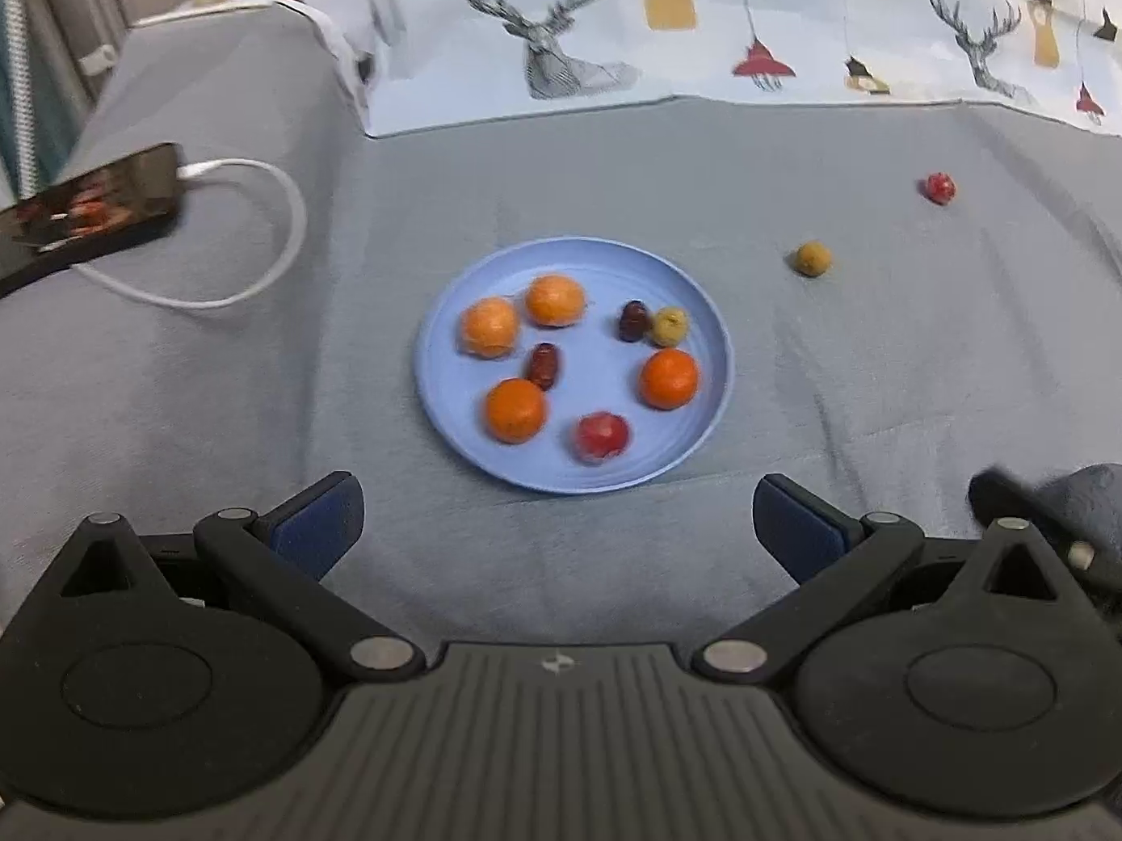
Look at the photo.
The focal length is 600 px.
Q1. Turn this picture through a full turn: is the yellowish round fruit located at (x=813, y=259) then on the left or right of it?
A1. right

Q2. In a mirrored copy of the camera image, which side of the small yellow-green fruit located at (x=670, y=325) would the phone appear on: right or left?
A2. right

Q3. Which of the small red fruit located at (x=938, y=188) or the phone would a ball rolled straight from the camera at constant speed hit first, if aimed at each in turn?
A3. the phone

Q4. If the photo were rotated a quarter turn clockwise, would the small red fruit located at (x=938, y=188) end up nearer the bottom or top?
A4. bottom

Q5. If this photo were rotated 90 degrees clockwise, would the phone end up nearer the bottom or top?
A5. top

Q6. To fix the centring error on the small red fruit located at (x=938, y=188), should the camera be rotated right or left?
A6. right

